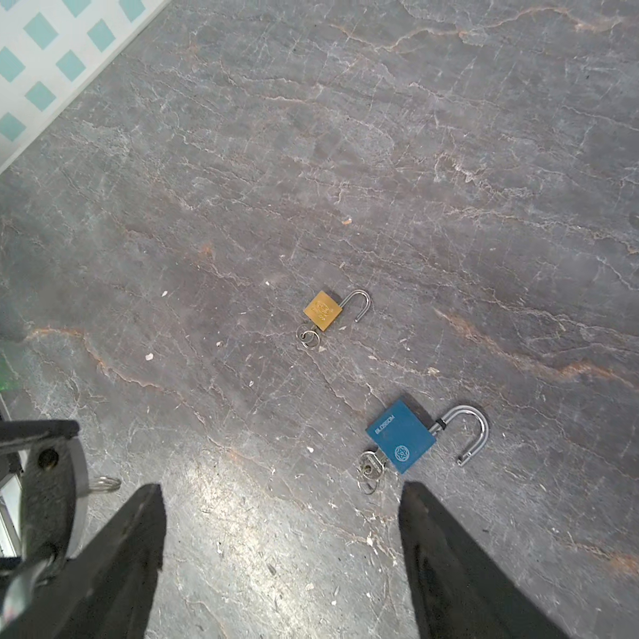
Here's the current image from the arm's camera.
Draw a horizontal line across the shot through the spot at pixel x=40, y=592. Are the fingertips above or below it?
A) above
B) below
A)
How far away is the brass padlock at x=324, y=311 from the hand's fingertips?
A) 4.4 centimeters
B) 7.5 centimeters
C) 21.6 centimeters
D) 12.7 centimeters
C)
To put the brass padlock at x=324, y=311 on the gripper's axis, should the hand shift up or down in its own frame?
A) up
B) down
B)
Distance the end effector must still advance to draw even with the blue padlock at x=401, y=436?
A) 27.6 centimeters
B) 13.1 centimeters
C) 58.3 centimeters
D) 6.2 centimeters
B)
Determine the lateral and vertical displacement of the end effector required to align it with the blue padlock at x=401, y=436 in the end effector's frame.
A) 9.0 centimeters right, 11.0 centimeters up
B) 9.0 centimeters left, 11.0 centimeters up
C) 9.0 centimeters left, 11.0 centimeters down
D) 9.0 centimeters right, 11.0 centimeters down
D)
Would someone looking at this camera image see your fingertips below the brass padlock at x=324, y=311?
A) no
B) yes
B)
